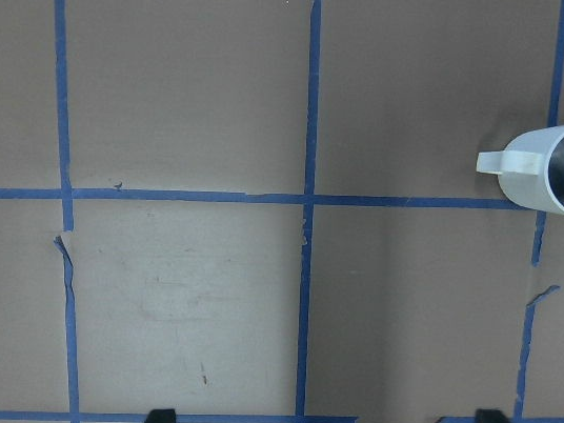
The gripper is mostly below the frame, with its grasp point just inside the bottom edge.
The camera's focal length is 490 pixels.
Vertical misalignment, gripper frame, to the cup: how much and which way? Round it. Seen from the wrist camera, the cup sits off the gripper axis vertically, at 4 inches up.
Which way, and how far, should the hand shift sideways to be centered on the cup? Round it. The side offset from the fingertips to the cup works out to 10 inches right.
Along the approach vector, what's the offset from the TCP to the cup? Round it. Looking down the gripper's axis, the fingertips are behind the cup by 14 inches.
